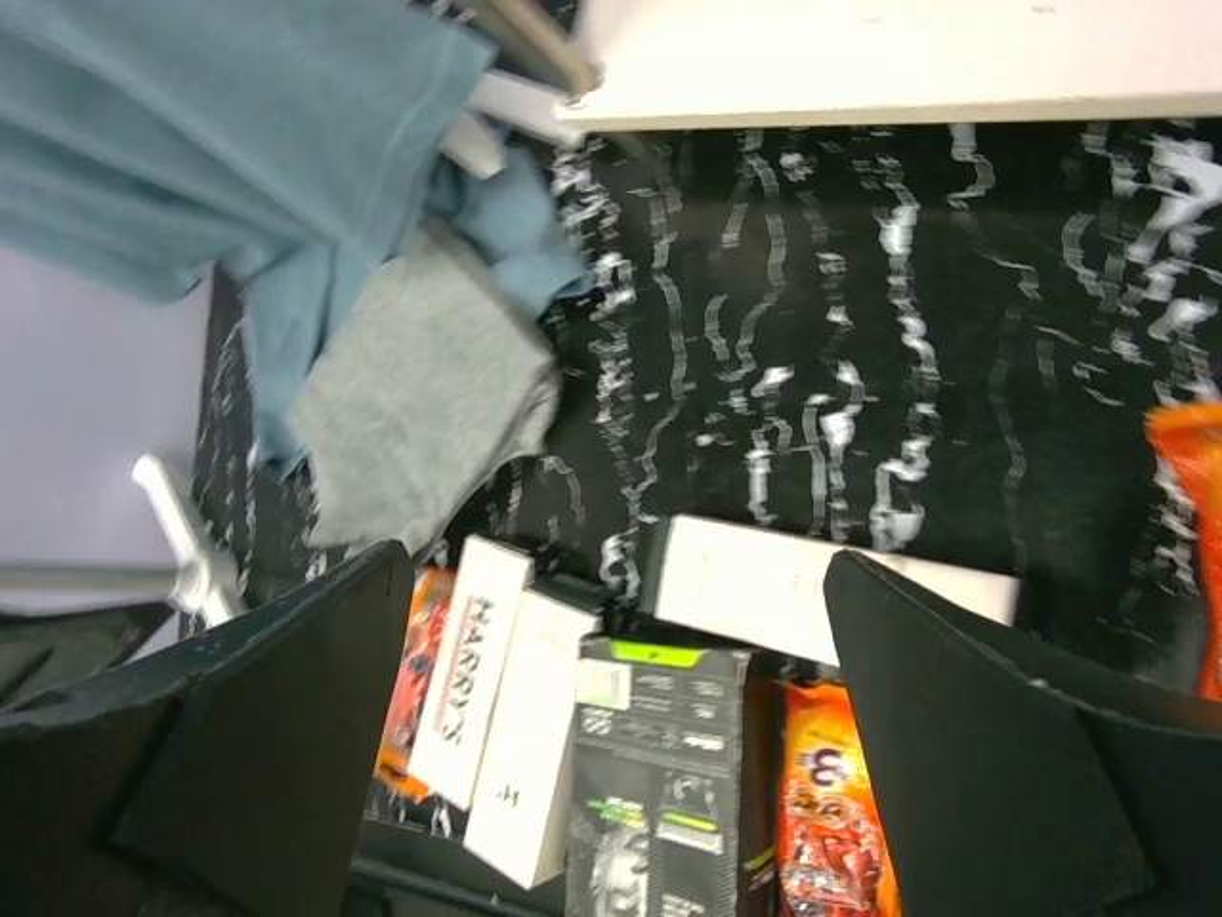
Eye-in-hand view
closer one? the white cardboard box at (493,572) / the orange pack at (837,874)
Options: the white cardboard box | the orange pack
the orange pack
